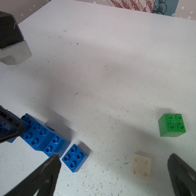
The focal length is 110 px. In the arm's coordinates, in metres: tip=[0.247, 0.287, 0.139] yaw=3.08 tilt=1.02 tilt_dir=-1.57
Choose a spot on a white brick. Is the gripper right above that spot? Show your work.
White brick: pixel (141, 168)
Where the gripper would land: (121, 165)
Error right in the picture ≈ 0.034 m
Error up in the picture ≈ -0.005 m
Picture right, in the arm's axes = (cos(yaw), sin(yaw)) = (cos(3.08), sin(3.08)) = (-0.998, 0.062)
Picture up, in the arm's axes = (-sin(yaw), cos(yaw)) = (-0.062, -0.998)
Move = error right * picture right + error up * picture up = 0.034 * (-0.998, 0.062) + (-0.005) * (-0.062, -0.998) = (-0.034, 0.007) m
New position = tip + move = (0.247, 0.287) + (-0.034, 0.007) = (0.213, 0.294) m
Length of the move = sqrt((-0.034)^2 + 0.007^2) = 0.035 m
Lined up (within 0.02 m)? 0.035 >= 0.02, so no
